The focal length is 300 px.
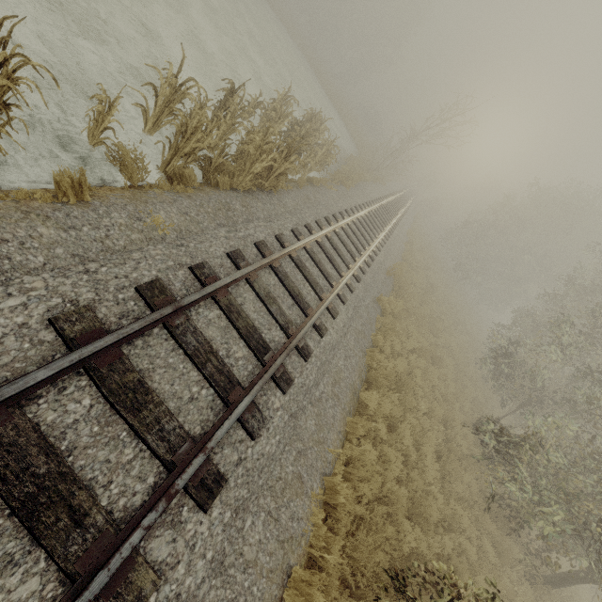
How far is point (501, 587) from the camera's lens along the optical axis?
728 cm

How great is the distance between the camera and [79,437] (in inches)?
105

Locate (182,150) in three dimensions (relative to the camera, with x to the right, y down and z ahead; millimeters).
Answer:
(-2372, -3014, 6047)

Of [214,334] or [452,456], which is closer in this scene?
[214,334]

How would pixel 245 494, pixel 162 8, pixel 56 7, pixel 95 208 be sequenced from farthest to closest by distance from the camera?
pixel 162 8, pixel 56 7, pixel 95 208, pixel 245 494

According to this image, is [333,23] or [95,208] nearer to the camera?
[95,208]

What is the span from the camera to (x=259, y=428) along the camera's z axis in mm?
4098

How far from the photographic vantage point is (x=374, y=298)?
35.9 ft

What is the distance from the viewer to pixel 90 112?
5.96 metres

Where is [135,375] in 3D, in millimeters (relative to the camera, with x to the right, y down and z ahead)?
(-1774, 804, 3234)

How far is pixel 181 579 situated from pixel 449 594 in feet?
14.7

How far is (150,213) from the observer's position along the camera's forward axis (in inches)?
189

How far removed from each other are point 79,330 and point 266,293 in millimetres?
3159

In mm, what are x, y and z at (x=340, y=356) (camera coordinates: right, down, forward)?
(919, 1295, 7086)

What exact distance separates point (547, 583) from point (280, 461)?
1122cm

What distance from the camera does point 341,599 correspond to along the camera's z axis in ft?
14.0

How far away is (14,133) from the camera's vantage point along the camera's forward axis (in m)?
4.58

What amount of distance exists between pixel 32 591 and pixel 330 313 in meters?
6.14

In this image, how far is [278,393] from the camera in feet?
15.6

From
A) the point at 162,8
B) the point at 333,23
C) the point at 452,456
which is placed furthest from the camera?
the point at 333,23

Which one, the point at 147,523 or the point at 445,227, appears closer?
the point at 147,523
